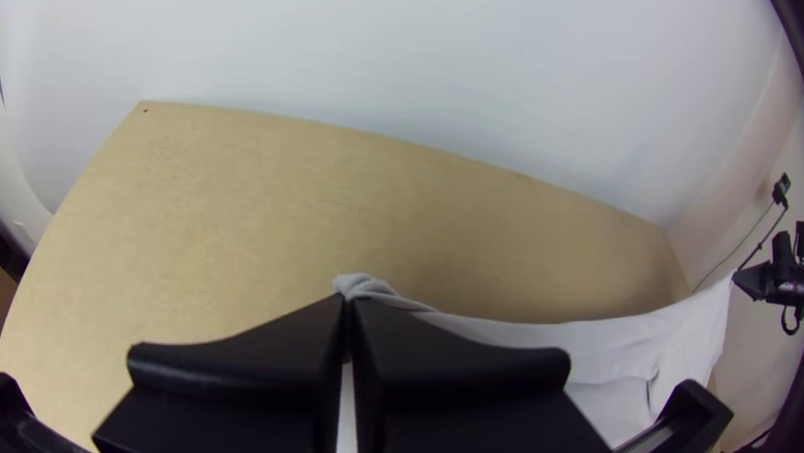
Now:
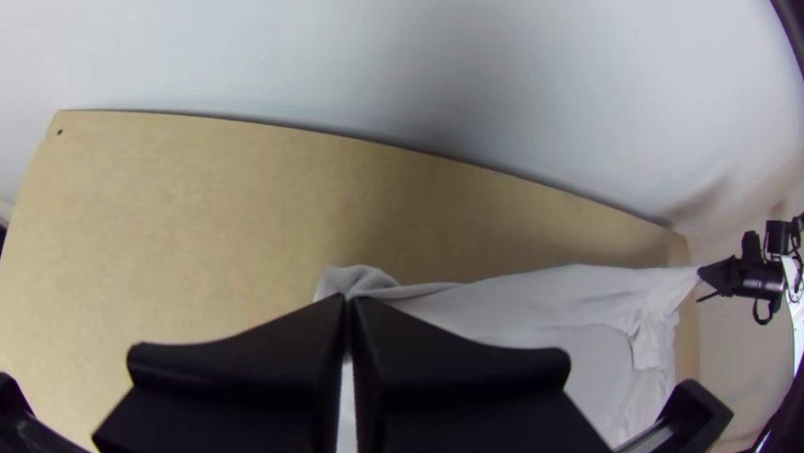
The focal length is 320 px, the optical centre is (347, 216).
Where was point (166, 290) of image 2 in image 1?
[229, 188]
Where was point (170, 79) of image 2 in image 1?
[239, 84]
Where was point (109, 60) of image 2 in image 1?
[201, 64]
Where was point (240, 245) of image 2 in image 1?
[282, 170]
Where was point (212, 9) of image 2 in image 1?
[275, 39]
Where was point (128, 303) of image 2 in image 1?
[198, 194]
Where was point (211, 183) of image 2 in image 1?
[263, 141]
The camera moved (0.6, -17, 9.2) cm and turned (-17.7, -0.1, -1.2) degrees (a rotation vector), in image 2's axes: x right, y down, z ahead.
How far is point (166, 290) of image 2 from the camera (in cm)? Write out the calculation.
In image 1: (229, 188)
Lens distortion: too large to triangulate
Estimated depth ≈ 18.6 cm
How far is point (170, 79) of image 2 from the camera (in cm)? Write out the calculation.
In image 1: (239, 84)
Lens distortion: too large to triangulate
Estimated depth ≈ 21.0 cm
